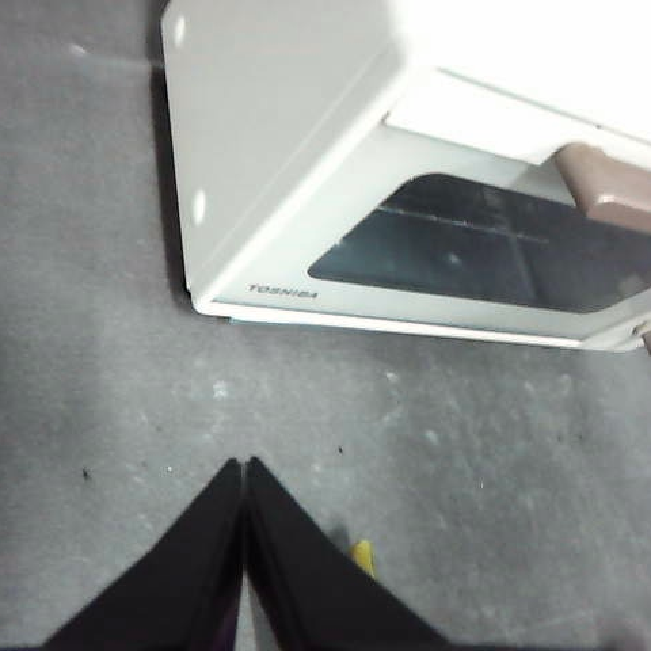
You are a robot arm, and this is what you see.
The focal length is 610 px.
In gripper-forward terms, how far away is the handle at (619, 193) from the tips (centimeters)? Roughly is fine. -> 11 centimetres
Could you tell me how far to the left or right the handle at (619, 193) is from the fingers (centimeters)? Roughly is fine. -> 13 centimetres to the right
